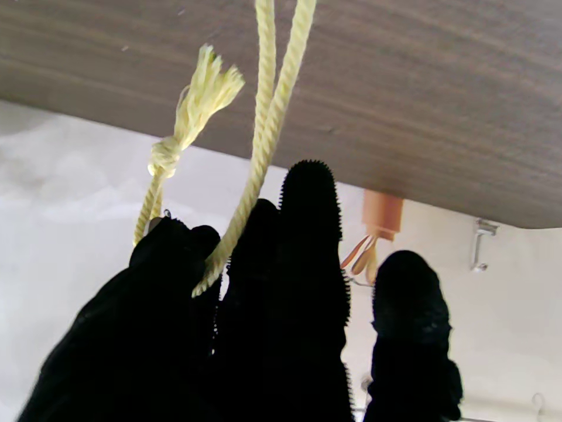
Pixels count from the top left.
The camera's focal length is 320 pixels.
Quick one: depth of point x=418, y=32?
19.6 cm.

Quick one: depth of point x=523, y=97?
23.7 cm.

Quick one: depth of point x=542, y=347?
44.6 cm.

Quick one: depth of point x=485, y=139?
29.6 cm.

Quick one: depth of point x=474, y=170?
34.8 cm.

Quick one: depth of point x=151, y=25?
20.8 cm.

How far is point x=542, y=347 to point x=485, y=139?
32.0 cm.

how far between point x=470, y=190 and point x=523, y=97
17.1 cm.

